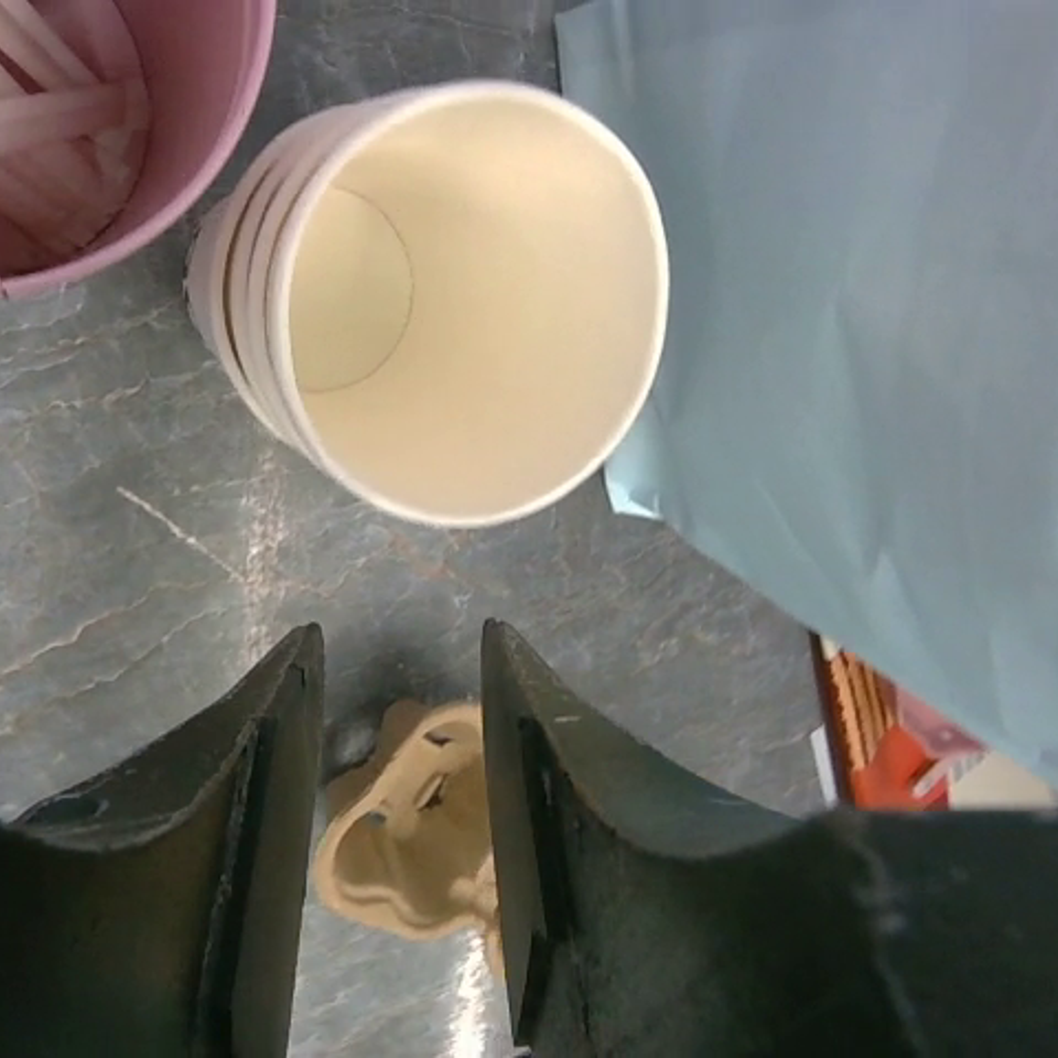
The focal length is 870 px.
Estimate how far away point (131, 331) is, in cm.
29.8
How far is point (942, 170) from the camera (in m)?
0.158
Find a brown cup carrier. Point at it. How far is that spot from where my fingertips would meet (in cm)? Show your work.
Where the fingertips would meet: pixel (399, 640), depth ≈ 14.9 cm
Brown cup carrier: pixel (404, 865), depth ≈ 39.2 cm
Ahead = object depth − fingertip depth = 39.2 − 14.9 = 24.3 cm
Right of the fingertips ≈ -0.1 cm
Down from the fingertips ≈ 13.3 cm
Total distance = √(ahead² + right² + down²) = √(24.3² + (-0.1)² + 13.3²) = 27.7 cm
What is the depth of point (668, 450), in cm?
31.2
